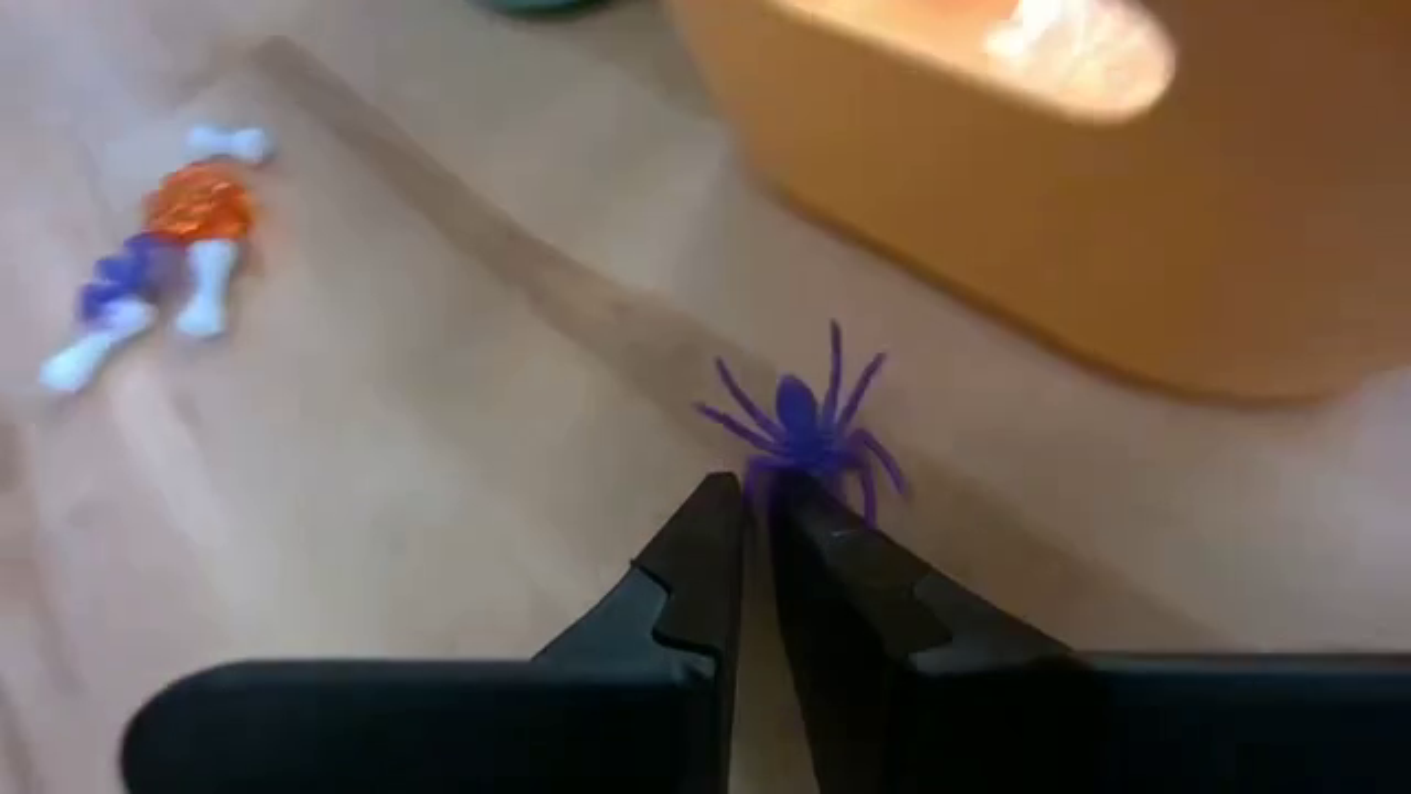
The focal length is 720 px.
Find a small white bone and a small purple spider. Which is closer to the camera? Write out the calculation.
Small white bone: pixel (128, 316), depth ≈ 16.1 cm
Small purple spider: pixel (810, 444), depth ≈ 11.7 cm
Depths: 11.7 < 16.1
Closer: small purple spider
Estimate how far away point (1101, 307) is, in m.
0.097
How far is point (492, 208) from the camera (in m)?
0.157
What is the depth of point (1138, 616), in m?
0.096
